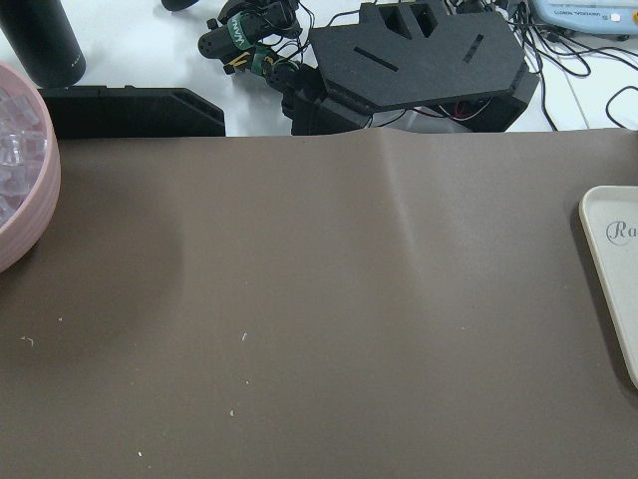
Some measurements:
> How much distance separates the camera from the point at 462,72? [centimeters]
About 51.2 centimeters.
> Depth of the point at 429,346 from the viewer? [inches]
About 15.8 inches.
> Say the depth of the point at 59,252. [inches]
About 15.5 inches.
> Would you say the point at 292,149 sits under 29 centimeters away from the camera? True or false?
False.
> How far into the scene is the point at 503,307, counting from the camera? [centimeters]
About 42.4 centimeters.
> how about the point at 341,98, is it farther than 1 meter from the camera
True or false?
False.
